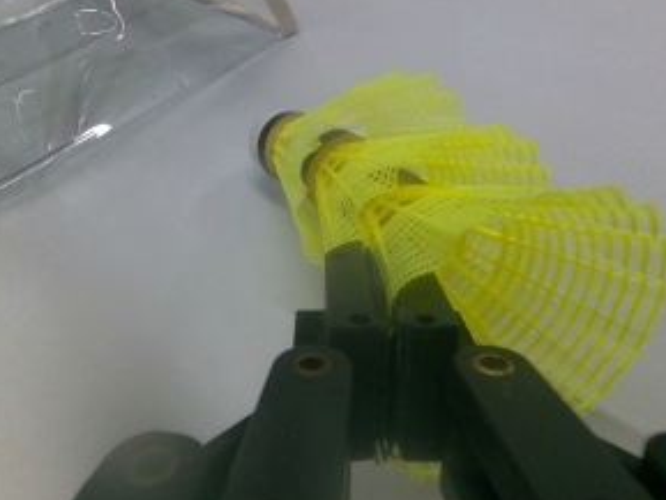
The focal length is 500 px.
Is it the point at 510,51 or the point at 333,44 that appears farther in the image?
the point at 333,44

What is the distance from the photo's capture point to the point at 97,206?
20.7 cm

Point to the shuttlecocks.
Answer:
(482,229)

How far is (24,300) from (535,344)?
6.71 inches

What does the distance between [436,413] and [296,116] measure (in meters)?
0.128

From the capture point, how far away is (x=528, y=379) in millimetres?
67

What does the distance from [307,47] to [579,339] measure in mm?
212

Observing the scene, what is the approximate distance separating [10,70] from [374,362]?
12.89 inches

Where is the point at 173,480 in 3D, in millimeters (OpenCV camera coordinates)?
(-17, 25, 53)

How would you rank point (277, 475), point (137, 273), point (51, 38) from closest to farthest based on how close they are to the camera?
point (277, 475), point (137, 273), point (51, 38)

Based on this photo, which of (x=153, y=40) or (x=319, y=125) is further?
(x=153, y=40)

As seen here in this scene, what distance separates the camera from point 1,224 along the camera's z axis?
0.685 ft

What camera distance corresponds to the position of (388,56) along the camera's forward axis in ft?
0.824

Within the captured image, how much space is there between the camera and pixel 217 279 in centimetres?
17.2

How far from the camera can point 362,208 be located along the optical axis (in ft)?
0.386

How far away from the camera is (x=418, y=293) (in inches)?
3.45

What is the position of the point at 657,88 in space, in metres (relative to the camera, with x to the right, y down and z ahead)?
(0.132, -0.066, 0.204)

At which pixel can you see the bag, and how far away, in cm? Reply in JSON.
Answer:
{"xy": [12, 81], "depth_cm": 29.1}

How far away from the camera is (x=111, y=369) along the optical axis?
0.505 feet
